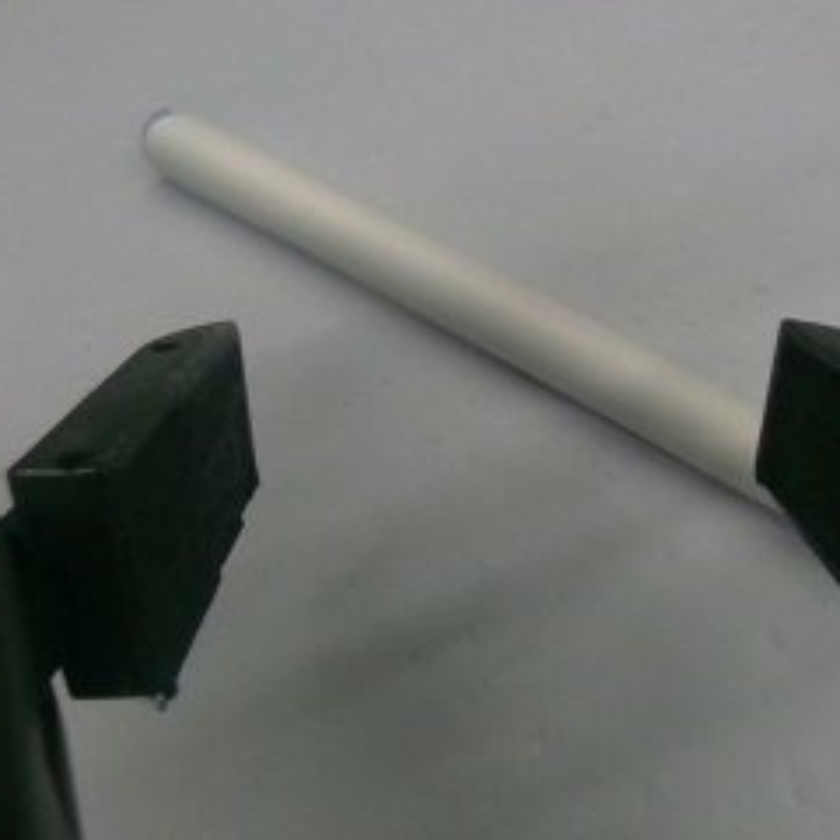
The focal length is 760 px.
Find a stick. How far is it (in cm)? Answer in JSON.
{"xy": [463, 292], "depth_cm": 12.8}
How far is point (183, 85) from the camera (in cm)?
15.3
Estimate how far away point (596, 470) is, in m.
0.127
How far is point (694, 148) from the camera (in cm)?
14.8
